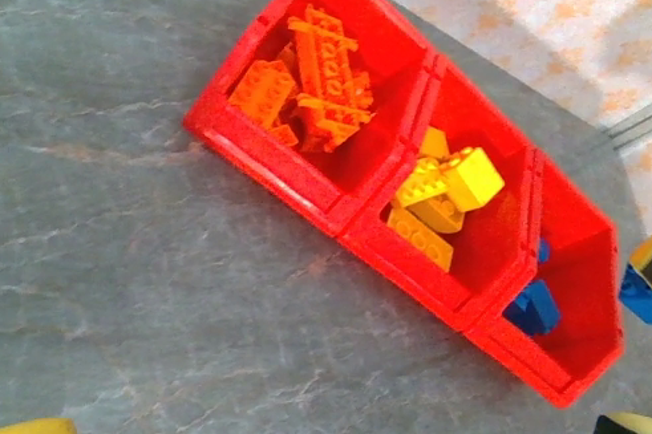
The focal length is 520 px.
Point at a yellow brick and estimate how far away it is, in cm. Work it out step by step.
Location: (469, 171)
Endpoints: (453, 154), (486, 204)
Size in the image = √((486 - 453)² + (204 - 154)²) = 60 px
Actual size ≈ 4.7 cm
Distance from the camera = focal length · actual size / size in the image = 520 · 4.7 / 60 = 40.7 cm
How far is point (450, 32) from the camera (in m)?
0.65
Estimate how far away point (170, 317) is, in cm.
28.7
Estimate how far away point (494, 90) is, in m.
0.63
